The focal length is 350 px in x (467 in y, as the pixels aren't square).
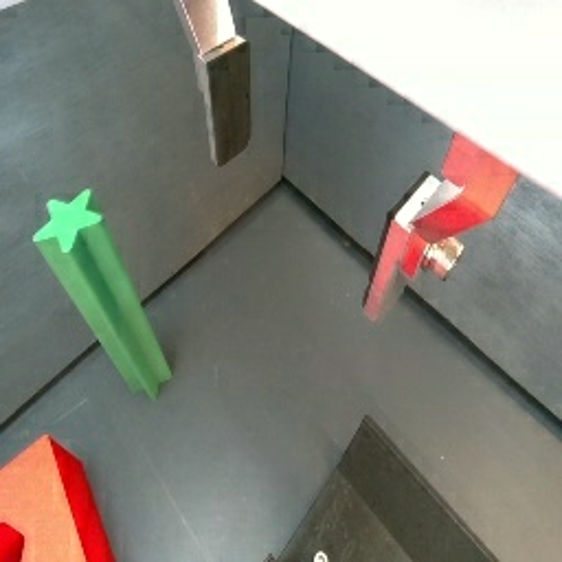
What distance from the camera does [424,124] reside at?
32.1cm

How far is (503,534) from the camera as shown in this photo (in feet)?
0.807

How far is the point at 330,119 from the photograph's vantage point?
0.375 metres

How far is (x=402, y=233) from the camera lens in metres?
0.104

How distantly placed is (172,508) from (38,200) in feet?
0.713

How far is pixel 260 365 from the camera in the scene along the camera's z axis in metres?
0.308

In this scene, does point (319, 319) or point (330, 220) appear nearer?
point (319, 319)

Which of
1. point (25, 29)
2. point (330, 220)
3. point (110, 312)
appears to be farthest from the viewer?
point (330, 220)

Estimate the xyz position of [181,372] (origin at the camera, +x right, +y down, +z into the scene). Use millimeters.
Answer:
(-83, 59, 306)

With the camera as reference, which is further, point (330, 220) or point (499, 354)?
point (330, 220)

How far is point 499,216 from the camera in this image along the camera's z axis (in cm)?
29.1

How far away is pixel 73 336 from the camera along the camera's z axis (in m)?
0.302

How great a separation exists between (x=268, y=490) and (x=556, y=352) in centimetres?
24.2

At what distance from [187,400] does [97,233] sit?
0.147 meters

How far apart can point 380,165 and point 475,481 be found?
225 millimetres

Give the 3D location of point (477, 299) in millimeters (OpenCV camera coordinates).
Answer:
(179, 11, 301)

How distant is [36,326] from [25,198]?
0.080m

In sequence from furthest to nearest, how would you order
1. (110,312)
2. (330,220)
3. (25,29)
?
(330,220)
(25,29)
(110,312)

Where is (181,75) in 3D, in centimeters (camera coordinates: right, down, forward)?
(-9.3, -15.5, 34.0)

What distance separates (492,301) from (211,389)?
250mm

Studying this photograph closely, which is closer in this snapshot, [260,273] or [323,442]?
[323,442]

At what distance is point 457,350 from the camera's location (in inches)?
12.30

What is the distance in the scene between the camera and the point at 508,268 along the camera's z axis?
28.8 centimetres
